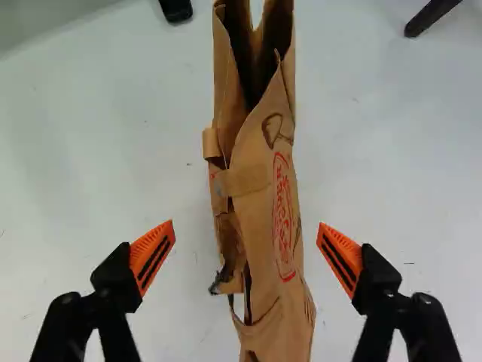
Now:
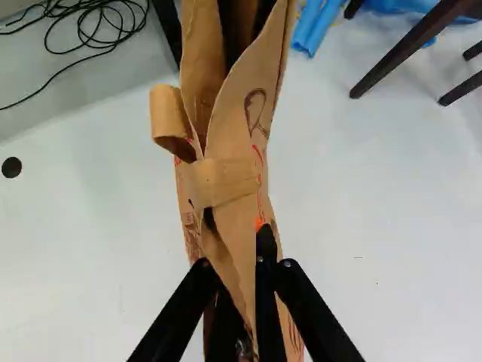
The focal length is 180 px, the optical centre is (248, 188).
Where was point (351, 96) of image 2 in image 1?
[405, 35]
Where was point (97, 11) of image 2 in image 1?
out of view
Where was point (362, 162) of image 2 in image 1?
[419, 129]
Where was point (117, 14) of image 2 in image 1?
out of view
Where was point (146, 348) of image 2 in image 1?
on the gripper
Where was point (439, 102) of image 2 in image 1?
out of view
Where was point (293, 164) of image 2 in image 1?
[322, 129]
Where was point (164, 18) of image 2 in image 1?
out of view
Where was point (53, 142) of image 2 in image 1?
out of view
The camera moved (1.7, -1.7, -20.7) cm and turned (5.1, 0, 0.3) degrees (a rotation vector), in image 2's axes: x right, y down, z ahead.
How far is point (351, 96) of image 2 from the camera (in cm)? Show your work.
Same point in image 1: (405, 35)
Lens distortion: too large to triangulate
Depth by eye: about 71.6 cm
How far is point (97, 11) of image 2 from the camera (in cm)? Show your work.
Same point in image 1: out of view, so can't triangulate
Depth by eye: about 68.6 cm
